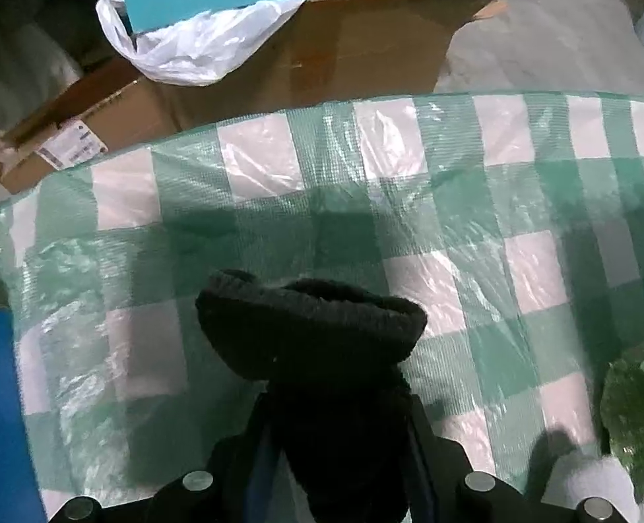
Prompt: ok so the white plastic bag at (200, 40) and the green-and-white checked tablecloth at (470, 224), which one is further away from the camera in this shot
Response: Comparing how far the white plastic bag at (200, 40) and the green-and-white checked tablecloth at (470, 224) are from the camera, the farther is the white plastic bag.

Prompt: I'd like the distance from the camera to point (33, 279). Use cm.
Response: Point (33, 279) has a depth from the camera of 14 cm.

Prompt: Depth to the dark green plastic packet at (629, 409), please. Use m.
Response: In camera coordinates, the dark green plastic packet at (629, 409) has a depth of 0.14 m.

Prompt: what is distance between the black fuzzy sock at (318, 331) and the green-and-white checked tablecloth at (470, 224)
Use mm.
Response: The estimated distance from the green-and-white checked tablecloth at (470, 224) to the black fuzzy sock at (318, 331) is 111 mm.

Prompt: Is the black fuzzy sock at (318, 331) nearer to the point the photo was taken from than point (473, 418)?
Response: yes

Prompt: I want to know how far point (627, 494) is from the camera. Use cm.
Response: The range from the camera to point (627, 494) is 10 cm.

